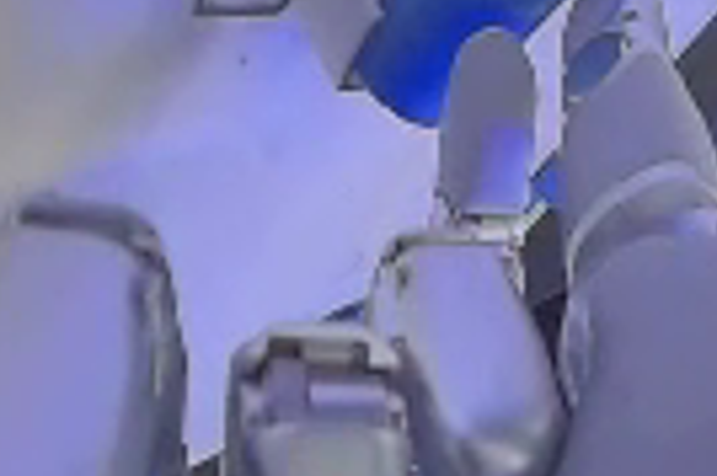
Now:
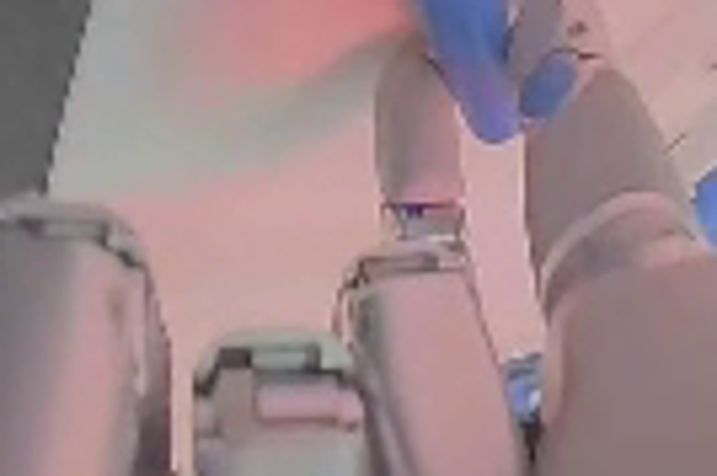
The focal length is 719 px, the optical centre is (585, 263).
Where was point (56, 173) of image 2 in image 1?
out of view
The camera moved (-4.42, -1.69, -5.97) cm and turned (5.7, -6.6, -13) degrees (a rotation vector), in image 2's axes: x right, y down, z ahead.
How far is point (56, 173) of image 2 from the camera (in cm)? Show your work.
Same point in image 1: out of view, so can't triangulate
Estimated depth ≈ 10.9 cm
